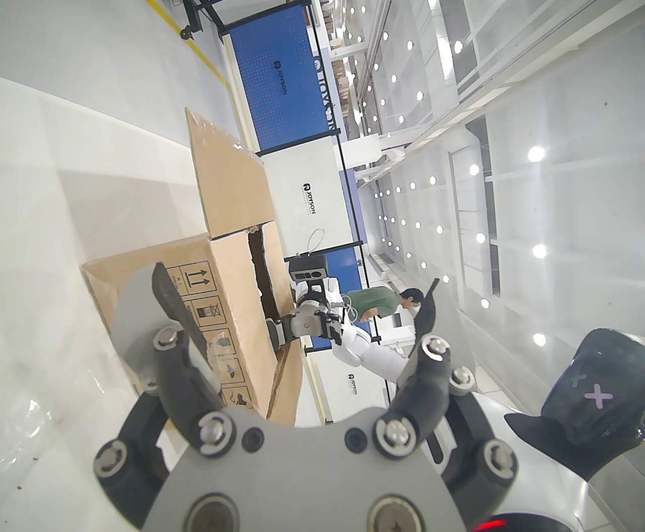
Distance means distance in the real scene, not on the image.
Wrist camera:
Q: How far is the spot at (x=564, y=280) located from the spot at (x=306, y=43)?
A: 5.02m
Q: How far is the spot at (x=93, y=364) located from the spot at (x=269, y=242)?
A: 0.31m
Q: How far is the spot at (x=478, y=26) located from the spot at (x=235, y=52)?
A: 3.94m
